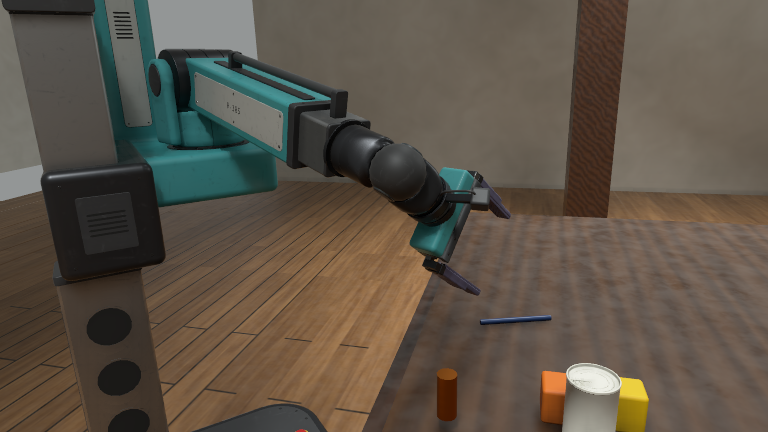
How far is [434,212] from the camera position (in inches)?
26.76

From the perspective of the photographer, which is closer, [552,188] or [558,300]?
[558,300]

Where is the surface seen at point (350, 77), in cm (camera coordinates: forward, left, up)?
(542.2, 35.6, 147.3)

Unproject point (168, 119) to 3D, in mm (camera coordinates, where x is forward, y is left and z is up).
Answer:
(952, 402, 180)

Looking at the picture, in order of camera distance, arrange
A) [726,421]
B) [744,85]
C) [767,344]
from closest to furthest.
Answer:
[726,421] < [767,344] < [744,85]

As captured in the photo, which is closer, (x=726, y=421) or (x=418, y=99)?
(x=726, y=421)

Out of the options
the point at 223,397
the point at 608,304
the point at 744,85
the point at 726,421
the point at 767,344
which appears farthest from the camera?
the point at 744,85

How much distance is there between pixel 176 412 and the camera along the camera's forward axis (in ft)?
6.34

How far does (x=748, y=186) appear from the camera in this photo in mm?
4742

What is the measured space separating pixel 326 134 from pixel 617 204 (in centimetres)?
445.2

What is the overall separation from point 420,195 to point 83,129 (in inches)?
20.23

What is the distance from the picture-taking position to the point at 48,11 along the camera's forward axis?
2.301 feet

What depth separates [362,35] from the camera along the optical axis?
526.8 centimetres

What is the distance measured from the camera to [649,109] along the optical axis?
4.78 m

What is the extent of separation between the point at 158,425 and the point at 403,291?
2.08m

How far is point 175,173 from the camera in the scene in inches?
35.79

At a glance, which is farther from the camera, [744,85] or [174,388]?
[744,85]

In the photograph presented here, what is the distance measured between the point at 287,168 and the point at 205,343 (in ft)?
12.09

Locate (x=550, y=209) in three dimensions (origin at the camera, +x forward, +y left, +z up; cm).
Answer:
(447.7, -146.2, 5.7)

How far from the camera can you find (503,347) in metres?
0.85

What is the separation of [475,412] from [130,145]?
79.8 centimetres

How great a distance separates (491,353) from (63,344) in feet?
7.84

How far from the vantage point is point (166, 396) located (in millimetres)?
2030
